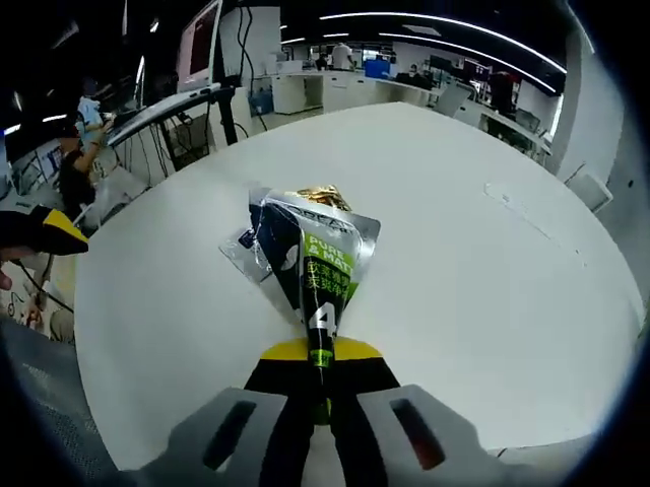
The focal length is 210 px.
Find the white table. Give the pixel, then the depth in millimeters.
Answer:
[476,263], 177 millimeters

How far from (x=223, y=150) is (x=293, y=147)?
0.488 ft

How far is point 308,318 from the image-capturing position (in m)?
0.095

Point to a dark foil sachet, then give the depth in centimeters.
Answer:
(317,255), 11.9 centimeters

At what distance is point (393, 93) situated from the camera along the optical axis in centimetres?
204.0

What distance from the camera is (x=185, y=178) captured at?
0.310 metres

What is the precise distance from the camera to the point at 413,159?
0.325 m

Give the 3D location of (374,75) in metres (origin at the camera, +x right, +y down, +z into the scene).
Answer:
(0.611, -1.976, 1.889)

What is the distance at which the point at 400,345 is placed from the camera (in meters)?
0.132

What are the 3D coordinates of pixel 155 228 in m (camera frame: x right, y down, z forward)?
(-0.221, -0.020, 0.223)

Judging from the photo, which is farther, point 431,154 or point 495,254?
point 431,154

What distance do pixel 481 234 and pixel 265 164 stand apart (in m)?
0.320

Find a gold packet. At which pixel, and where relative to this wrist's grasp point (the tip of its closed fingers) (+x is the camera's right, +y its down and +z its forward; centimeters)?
(323, 195), offset (-1.0, -11.2, 11.8)

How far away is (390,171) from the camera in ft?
0.958

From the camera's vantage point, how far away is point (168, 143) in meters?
1.062

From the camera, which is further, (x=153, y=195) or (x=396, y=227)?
(x=153, y=195)

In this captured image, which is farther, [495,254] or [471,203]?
[471,203]

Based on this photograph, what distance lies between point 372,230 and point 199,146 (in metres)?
2.314

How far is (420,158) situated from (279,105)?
3.500 m

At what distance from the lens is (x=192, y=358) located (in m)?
0.123
